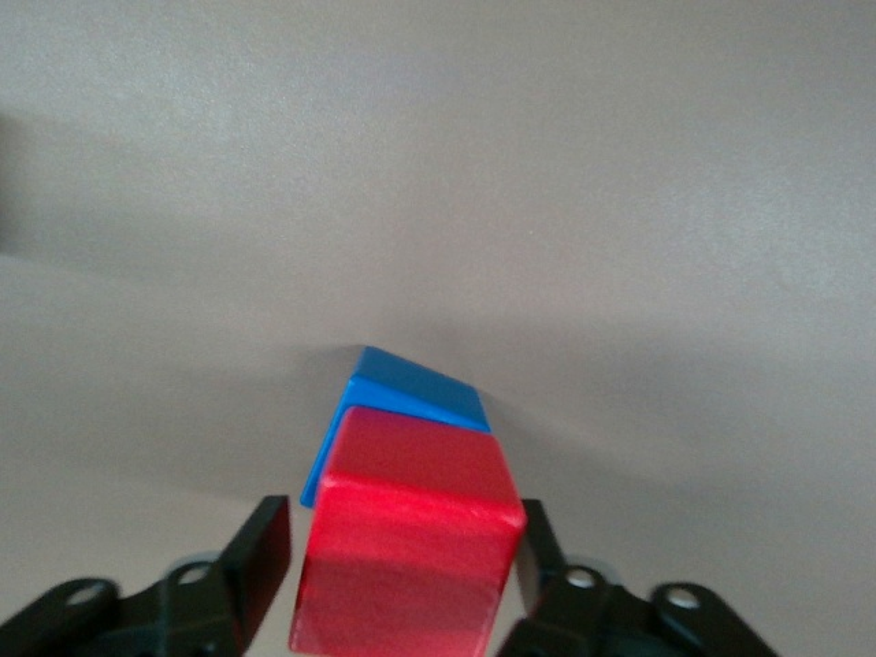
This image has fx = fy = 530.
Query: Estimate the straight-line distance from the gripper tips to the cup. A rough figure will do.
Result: I don't see the cup anywhere in the frame.
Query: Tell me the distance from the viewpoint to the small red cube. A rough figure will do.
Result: It's about 13 cm away.
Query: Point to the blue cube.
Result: (x=409, y=398)
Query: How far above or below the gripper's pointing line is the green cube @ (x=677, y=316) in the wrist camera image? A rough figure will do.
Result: I can't tell, because I don't see any green cube.
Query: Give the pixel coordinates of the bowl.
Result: I can't find the bowl in this picture.
